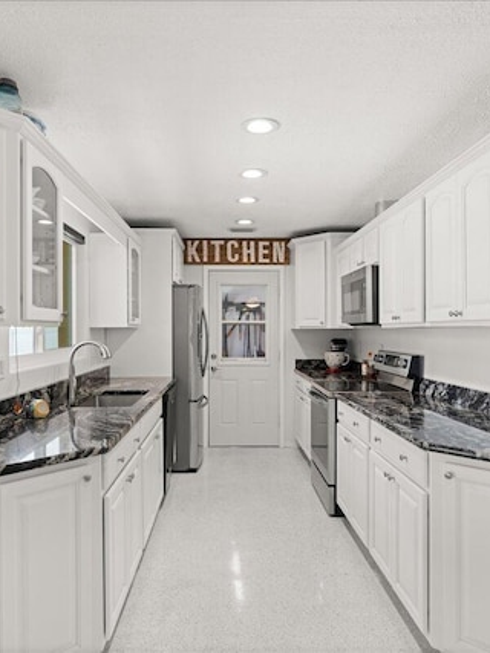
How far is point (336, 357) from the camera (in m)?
5.195
